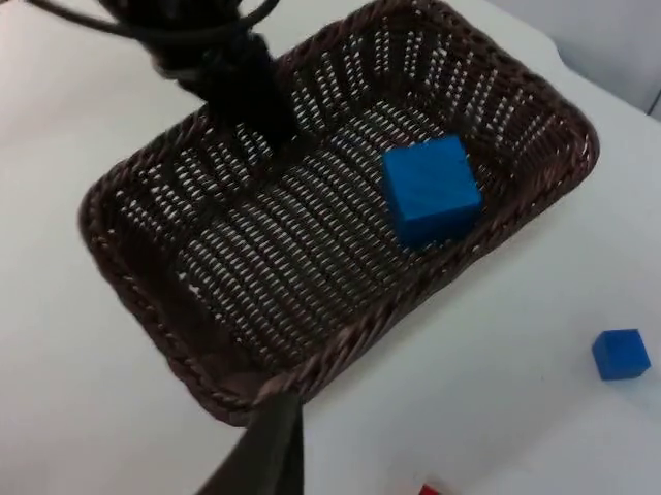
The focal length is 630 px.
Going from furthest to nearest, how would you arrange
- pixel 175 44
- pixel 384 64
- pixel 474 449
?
pixel 384 64 > pixel 474 449 > pixel 175 44

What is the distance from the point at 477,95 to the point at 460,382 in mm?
236

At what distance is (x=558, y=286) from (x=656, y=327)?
81 mm

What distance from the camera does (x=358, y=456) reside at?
1.491 feet

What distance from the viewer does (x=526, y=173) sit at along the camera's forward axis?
1.660 ft

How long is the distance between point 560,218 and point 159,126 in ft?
1.30

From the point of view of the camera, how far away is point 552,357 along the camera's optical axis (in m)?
0.50

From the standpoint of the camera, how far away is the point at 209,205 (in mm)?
529

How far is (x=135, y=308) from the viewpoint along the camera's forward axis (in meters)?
0.39

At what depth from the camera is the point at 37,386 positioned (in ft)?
1.58

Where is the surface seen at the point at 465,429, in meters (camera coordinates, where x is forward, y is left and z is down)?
(0.466, -0.100, 0.121)

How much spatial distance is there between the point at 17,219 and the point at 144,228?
0.16 meters

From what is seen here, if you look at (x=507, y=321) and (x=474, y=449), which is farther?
(x=507, y=321)

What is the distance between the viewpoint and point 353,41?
53.2cm

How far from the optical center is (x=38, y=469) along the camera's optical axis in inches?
17.65

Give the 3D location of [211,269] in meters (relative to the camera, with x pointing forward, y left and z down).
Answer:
(0.518, 0.097, 0.004)

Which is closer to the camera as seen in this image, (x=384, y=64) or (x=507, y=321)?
(x=507, y=321)

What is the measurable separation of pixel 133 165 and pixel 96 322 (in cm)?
13.6

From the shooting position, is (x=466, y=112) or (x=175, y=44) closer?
(x=175, y=44)

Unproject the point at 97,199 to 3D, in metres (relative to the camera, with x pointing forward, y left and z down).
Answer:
(0.447, 0.163, -0.046)

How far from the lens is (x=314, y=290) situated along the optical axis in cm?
50.5

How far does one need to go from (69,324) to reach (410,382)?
276 millimetres

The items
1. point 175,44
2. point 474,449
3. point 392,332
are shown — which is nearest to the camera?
point 175,44
